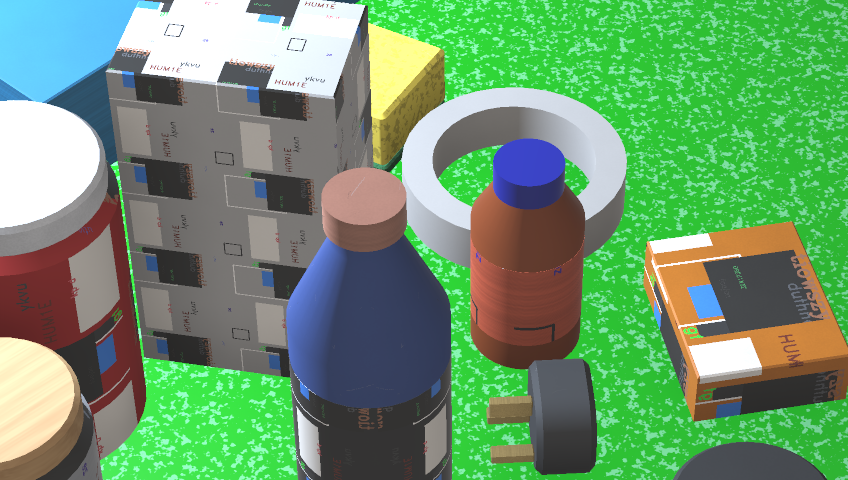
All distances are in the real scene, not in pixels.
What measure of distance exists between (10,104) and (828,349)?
35.5cm

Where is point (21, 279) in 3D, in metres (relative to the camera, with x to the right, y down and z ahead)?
(-0.154, 0.015, 0.905)

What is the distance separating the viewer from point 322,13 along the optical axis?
0.952 metres

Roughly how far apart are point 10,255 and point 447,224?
23.8 cm

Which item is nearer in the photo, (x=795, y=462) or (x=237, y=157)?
(x=795, y=462)

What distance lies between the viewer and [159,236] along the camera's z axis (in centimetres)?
98.5

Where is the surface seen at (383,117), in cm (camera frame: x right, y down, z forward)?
(-1.9, -5.7, 110.0)

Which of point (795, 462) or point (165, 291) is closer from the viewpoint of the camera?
point (795, 462)

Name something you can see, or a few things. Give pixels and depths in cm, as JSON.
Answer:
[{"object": "box", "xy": [233, 164], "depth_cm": 94.8}]

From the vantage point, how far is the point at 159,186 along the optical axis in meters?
0.965

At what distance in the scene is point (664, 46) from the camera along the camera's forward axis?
1.194m

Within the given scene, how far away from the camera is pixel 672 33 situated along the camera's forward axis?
47.30 inches

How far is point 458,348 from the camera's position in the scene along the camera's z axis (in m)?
1.042

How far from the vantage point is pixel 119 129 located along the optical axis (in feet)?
3.109

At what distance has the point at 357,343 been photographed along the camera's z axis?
0.846 m

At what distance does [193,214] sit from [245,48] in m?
0.078

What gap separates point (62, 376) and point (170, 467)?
116 millimetres

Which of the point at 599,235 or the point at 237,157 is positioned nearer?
the point at 237,157
